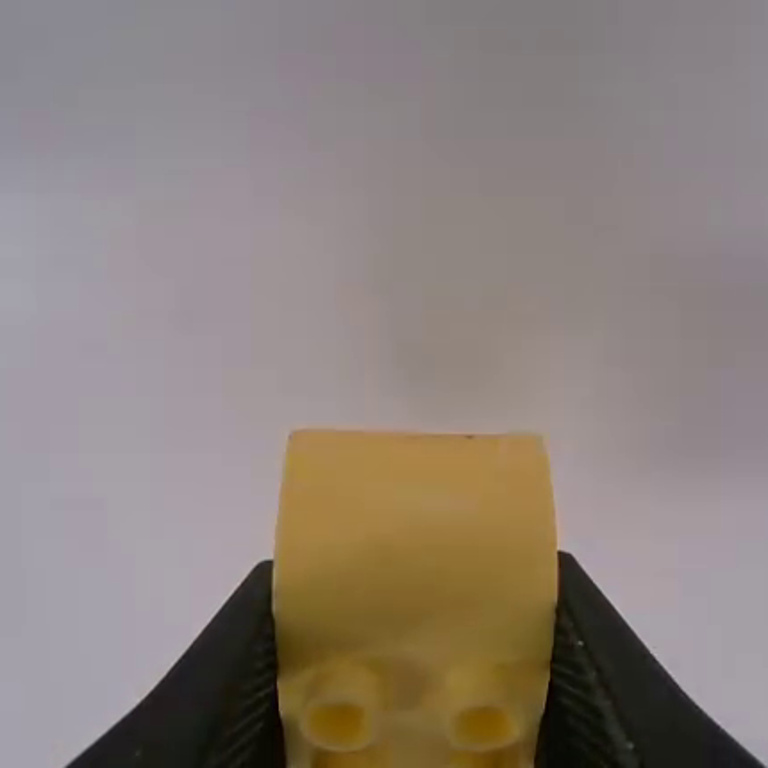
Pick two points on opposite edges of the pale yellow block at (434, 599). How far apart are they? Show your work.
Physical span ≈ 3.1 cm
Opposite edges: (274, 599), (554, 599)
Apparent span = 554 − 274 = 280 px
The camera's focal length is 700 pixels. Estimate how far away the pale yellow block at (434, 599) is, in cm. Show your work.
Distance from the camera = focal length × physical span / apparent span = 700 × 3.1 / 280 = 7.8 cm
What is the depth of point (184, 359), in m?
0.15
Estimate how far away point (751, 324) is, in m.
0.13
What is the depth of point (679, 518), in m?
0.15
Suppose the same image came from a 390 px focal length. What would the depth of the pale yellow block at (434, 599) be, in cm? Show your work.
Distance from the camera = focal length × physical span / apparent span = 390 × 3.1 / 280 = 4.3 cm
